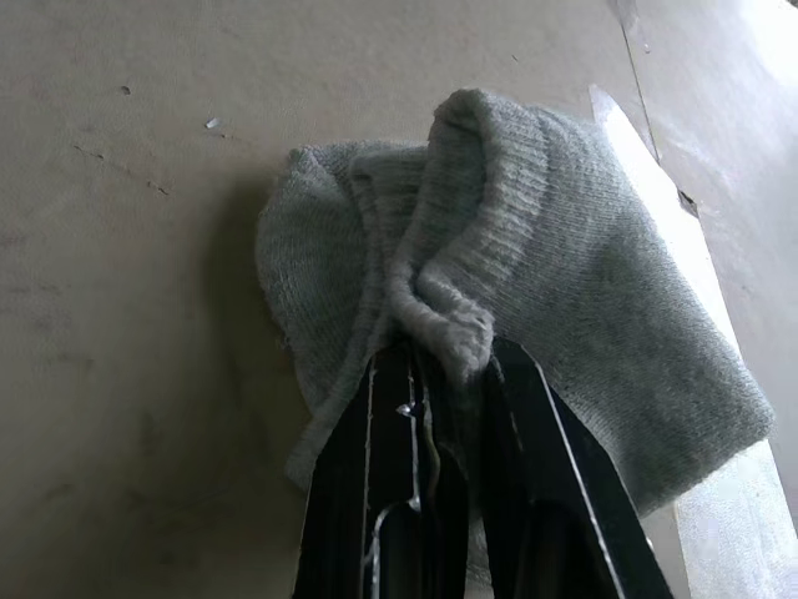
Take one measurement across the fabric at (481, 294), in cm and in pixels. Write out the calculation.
True span ≈ 9.7 cm
Opposite edges: (260, 278), (704, 312)
Span in pixels = √((704 − 260)² + (312 − 278)²) = 445 px
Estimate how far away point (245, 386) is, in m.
0.094
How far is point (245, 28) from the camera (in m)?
0.131
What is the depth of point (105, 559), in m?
0.074
